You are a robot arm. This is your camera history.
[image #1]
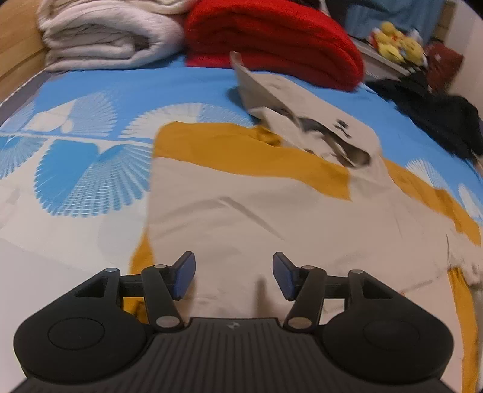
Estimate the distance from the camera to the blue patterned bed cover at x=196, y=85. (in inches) roughly 20.0 inches
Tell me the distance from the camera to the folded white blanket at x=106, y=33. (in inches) roughly 18.2 inches
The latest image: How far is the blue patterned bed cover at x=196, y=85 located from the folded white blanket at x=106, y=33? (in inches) roughly 15.1 inches
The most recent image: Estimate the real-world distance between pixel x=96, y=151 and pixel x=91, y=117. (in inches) roughly 4.8 inches
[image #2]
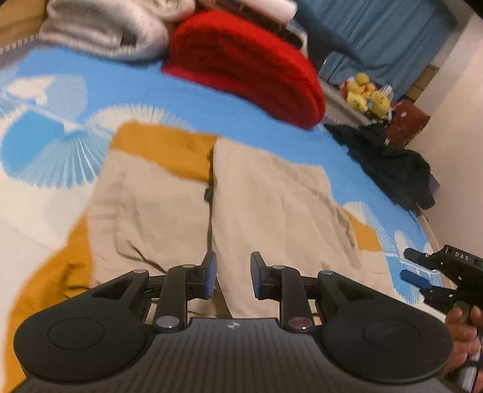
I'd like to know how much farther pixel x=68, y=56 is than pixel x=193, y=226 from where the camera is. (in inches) roughly 7.0 inches
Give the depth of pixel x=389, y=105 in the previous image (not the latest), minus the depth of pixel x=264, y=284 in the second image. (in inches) 23.6 inches
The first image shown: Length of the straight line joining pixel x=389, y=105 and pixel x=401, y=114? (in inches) roughly 2.5 inches
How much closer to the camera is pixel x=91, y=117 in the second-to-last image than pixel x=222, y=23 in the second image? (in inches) 4.5 inches
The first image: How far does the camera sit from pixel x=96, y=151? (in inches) roughly 13.0 inches
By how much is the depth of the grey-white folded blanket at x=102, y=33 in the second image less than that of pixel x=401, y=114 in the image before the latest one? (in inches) 8.5 inches
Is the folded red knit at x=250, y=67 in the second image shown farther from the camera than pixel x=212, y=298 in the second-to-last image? yes
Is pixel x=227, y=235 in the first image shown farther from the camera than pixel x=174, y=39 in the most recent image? no
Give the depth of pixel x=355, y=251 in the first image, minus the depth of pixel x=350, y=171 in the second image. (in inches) -19.8 inches
